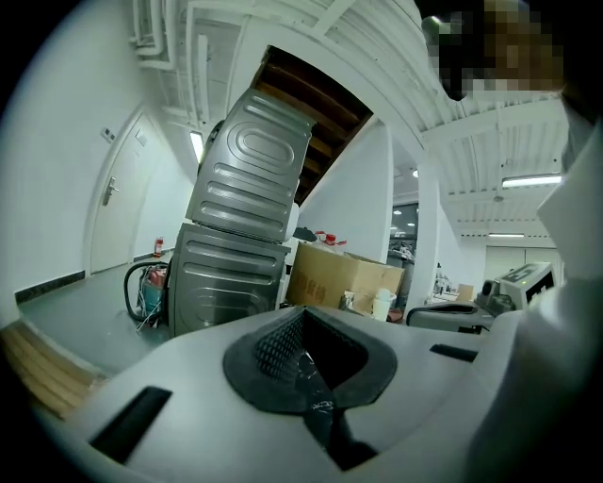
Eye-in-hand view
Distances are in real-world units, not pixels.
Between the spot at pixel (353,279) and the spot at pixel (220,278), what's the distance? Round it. 24 inches.
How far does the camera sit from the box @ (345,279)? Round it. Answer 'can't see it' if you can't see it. 25 inches.
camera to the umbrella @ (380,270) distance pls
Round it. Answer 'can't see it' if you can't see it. can't see it
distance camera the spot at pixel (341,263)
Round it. 27 inches.
